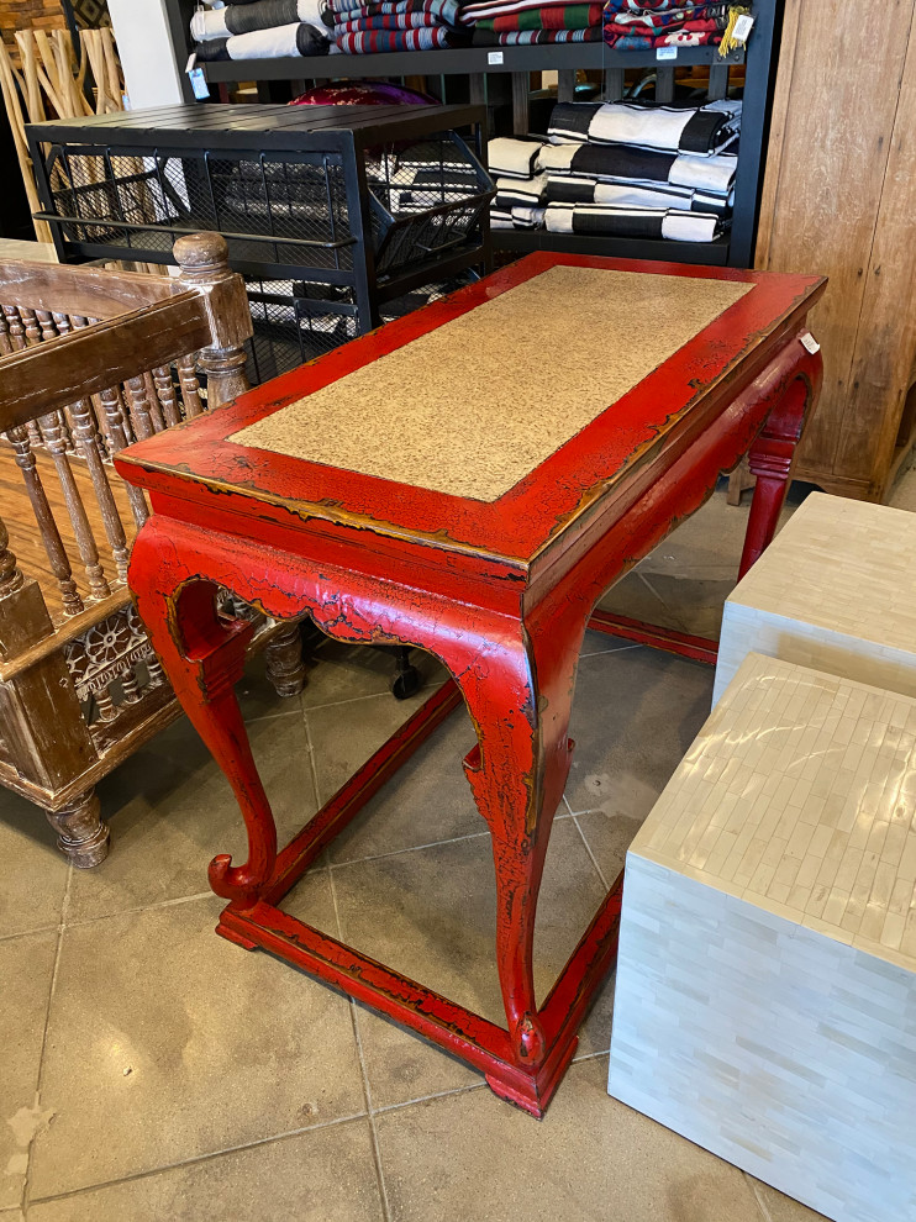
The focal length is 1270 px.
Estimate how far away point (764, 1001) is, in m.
1.716
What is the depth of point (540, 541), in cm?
154.8
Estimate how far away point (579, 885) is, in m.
2.359
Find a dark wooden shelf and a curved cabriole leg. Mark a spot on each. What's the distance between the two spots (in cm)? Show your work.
Dark wooden shelf: at (448, 61), depth ≈ 335.5 cm
Curved cabriole leg: at (521, 815), depth ≈ 168.3 cm
Offset across the image ≈ 173.4 cm
Depth offset = 335.5 - 168.3 = 167.2 cm
Straight-line distance = sqrt(offset across the image^2 + depth offset^2) = sqrt(173.4^2 + 167.2^2) = 240.9 cm
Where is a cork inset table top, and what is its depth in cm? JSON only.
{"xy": [499, 382], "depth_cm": 196.1}
